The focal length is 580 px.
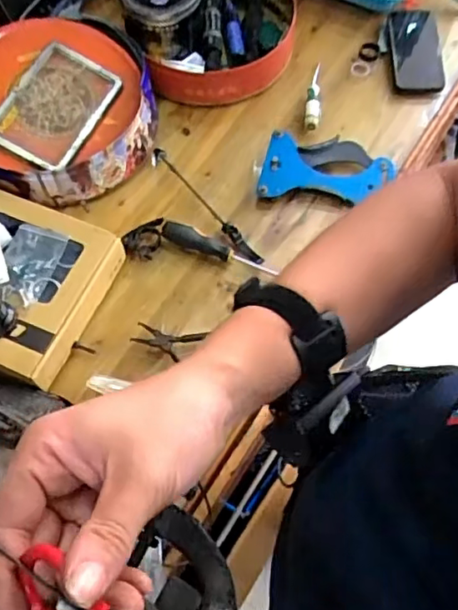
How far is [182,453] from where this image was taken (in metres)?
0.253

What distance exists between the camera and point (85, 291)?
76.5 cm

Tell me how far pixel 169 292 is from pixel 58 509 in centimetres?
55.2

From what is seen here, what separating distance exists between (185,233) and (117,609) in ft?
2.074

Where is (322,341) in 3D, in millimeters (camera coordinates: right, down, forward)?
(52, 21, 326)

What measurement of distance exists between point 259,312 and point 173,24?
0.771 metres

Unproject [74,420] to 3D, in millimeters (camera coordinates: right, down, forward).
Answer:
(-70, 52, 254)

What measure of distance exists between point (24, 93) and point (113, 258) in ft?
0.956

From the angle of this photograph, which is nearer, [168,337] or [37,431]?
[37,431]

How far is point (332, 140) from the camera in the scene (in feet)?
2.937

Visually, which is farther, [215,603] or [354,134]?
[354,134]

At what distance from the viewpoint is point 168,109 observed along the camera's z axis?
3.082ft

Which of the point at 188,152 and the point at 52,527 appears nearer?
the point at 52,527

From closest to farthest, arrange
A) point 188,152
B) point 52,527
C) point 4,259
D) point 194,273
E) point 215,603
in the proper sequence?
point 52,527, point 215,603, point 4,259, point 194,273, point 188,152

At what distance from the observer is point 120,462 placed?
0.794ft

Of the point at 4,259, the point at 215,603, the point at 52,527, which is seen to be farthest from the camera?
the point at 4,259

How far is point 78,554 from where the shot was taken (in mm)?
214

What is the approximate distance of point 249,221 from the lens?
2.788 ft

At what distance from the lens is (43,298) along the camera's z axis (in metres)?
0.744

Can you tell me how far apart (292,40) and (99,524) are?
958 millimetres

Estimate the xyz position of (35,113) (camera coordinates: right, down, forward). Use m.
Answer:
(-0.281, -0.274, 0.841)

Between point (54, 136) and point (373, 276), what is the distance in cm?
63.5

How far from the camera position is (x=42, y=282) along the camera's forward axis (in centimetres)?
74.3
